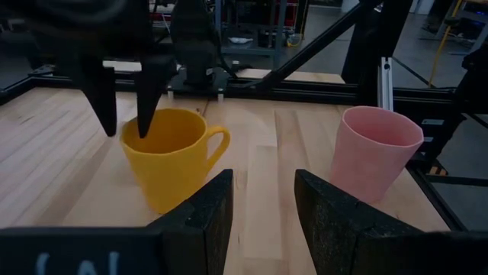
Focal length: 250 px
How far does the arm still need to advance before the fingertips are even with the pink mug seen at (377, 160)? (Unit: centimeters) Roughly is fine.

Around 15 centimeters forward.

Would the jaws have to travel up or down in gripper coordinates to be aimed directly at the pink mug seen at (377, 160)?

You'd move down.

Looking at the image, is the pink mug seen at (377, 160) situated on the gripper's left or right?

I'd say right.

